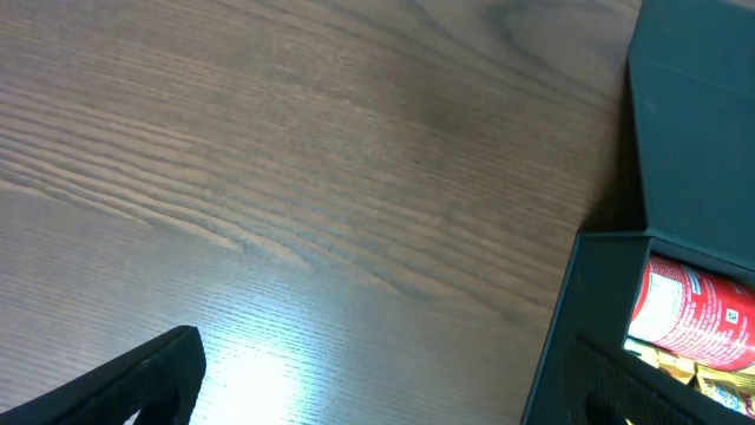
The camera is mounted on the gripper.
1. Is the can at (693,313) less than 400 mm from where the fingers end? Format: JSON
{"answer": true}
